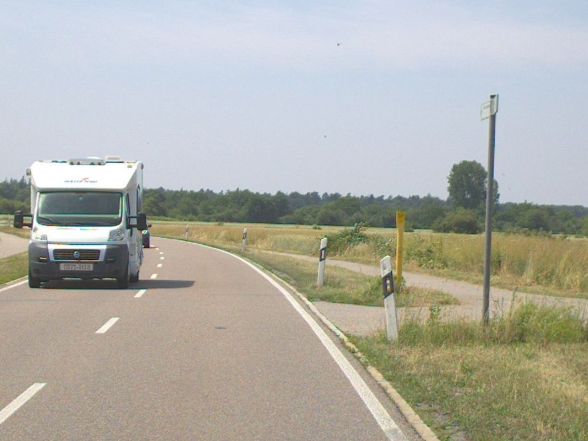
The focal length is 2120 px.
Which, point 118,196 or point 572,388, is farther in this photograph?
point 118,196

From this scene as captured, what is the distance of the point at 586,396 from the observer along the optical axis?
705 inches

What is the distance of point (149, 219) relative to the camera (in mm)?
45757

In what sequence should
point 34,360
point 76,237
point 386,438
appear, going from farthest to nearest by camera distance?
point 76,237 → point 34,360 → point 386,438

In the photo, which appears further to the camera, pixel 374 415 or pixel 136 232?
pixel 136 232

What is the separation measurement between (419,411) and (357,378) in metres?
2.90

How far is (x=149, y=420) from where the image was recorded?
15506mm

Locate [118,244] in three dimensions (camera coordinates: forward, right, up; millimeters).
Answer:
(44007, -3647, -494)

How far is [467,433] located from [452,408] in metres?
1.71

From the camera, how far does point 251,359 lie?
21854 millimetres

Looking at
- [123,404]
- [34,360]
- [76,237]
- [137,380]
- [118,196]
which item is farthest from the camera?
[118,196]

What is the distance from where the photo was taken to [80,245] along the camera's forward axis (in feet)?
144

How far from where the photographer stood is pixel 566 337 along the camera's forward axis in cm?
2562

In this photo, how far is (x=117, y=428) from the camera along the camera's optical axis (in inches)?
589

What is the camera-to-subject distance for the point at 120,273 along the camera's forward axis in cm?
4408

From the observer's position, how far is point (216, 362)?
21.4 meters

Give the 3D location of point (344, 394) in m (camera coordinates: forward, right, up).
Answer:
(17.71, 0.42, -1.45)

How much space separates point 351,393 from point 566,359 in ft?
16.8

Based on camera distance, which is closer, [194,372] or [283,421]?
[283,421]

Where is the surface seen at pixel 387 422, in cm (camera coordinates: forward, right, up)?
(1542, 68, -146)

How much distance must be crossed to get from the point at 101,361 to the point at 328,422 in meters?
6.34

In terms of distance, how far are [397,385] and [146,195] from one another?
26.3 meters

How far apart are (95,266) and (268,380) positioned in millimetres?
24800
